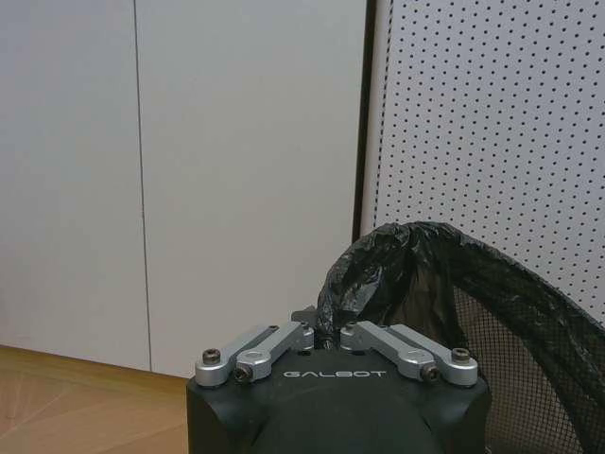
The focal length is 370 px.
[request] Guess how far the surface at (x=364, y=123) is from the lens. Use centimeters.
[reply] 60.6 cm
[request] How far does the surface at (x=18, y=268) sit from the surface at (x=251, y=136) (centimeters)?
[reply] 59.5 cm
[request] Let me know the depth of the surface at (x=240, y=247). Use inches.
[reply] 26.4 in
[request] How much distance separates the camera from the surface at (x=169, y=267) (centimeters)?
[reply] 70.7 cm
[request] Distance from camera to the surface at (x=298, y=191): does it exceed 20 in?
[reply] Yes
